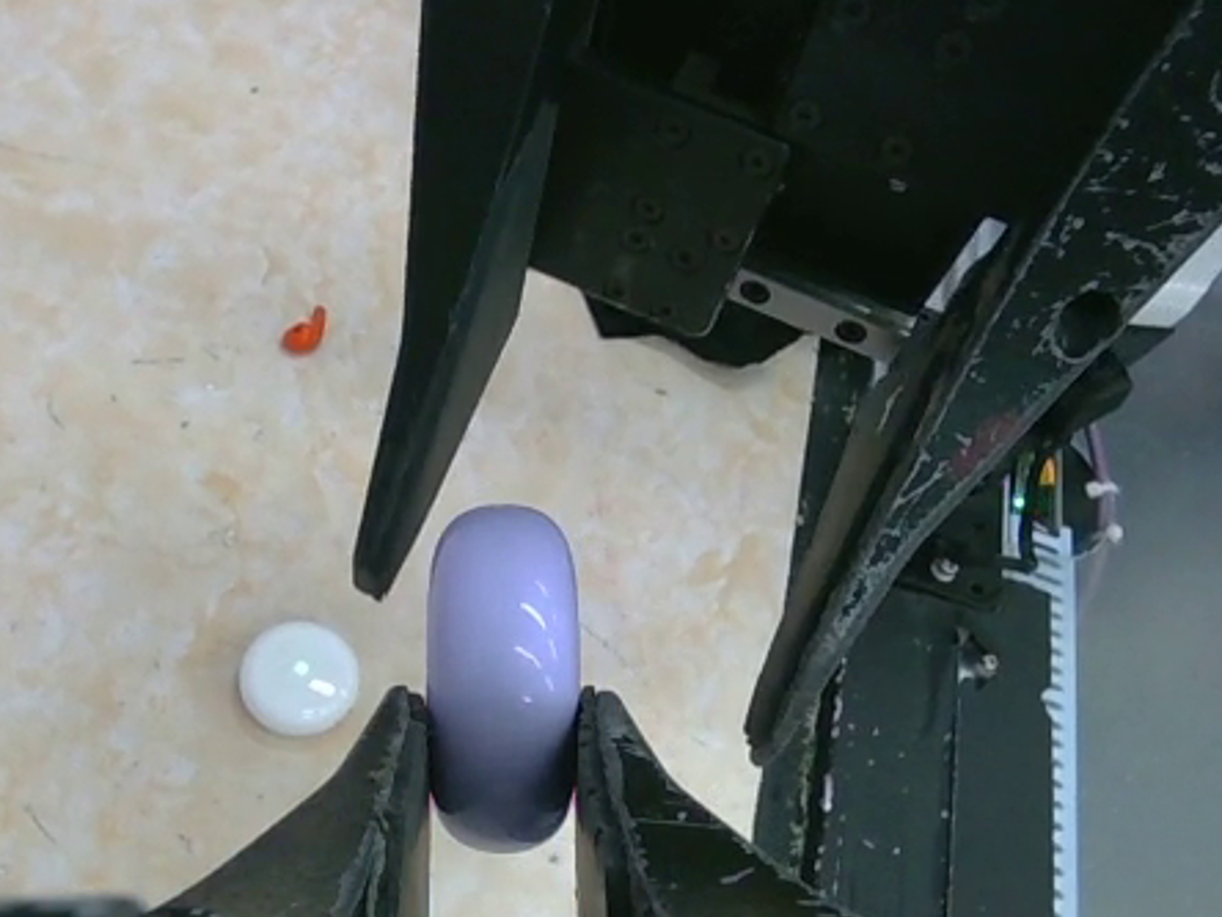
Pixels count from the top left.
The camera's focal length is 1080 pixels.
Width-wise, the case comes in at 19 mm.
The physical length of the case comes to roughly 46 mm.
